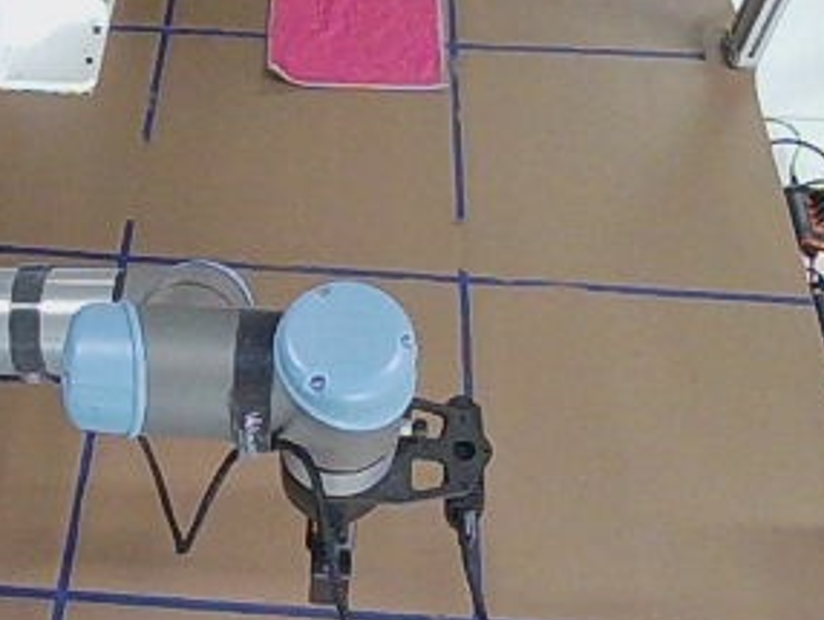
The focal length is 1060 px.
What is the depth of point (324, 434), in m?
0.581
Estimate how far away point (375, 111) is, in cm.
138.8
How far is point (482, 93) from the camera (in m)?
1.407
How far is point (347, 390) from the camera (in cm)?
54.5
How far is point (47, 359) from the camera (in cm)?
71.3
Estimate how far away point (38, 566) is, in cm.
103.6
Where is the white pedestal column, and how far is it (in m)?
(1, 1), 1.362 m
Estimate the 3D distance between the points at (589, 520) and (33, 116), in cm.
84.0
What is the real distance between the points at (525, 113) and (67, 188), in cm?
59.9
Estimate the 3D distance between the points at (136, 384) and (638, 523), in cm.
68.0
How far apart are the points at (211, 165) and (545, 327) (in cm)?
45.4
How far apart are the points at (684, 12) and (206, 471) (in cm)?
96.5
